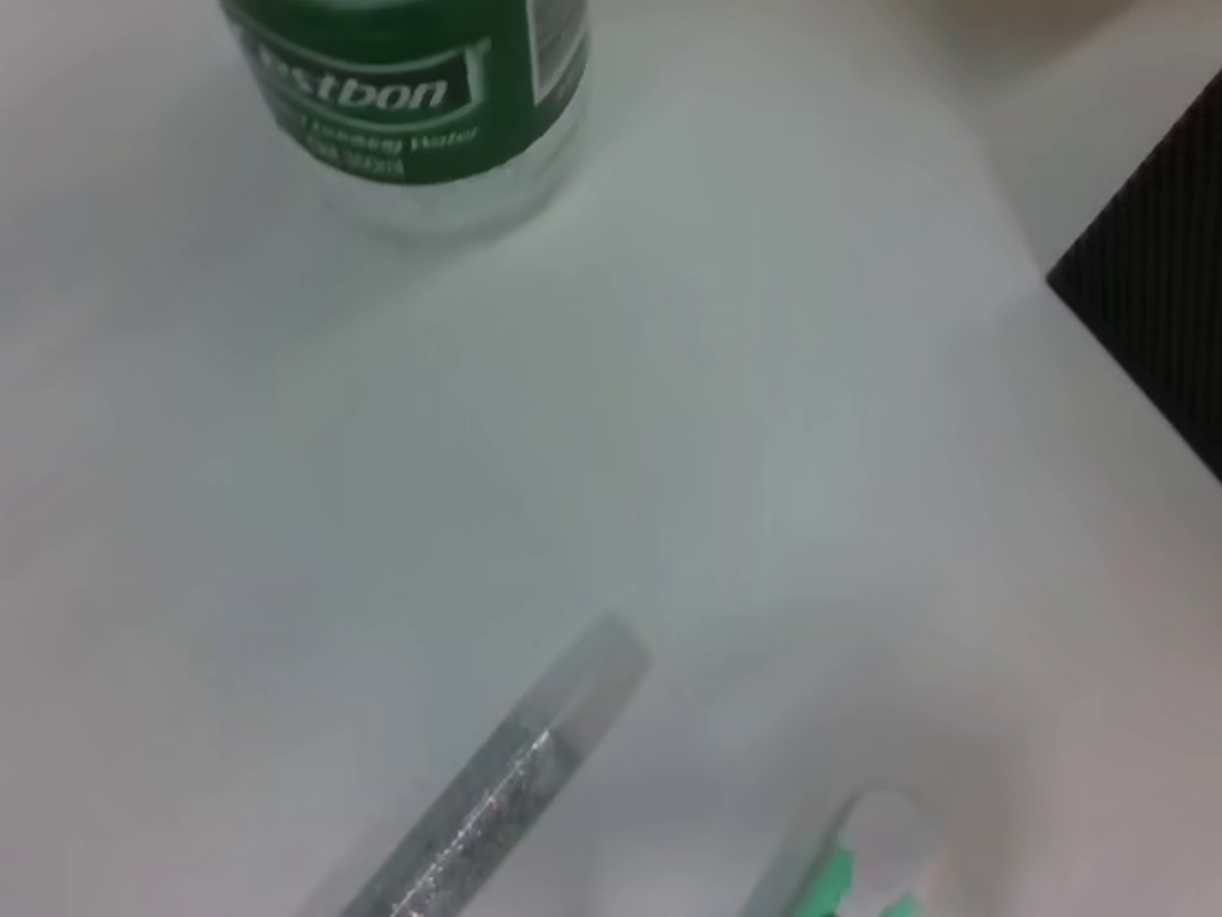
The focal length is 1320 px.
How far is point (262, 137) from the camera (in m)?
0.262
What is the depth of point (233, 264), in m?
0.253
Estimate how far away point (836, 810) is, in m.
0.221
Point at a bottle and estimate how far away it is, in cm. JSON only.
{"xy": [404, 1], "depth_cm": 18.0}
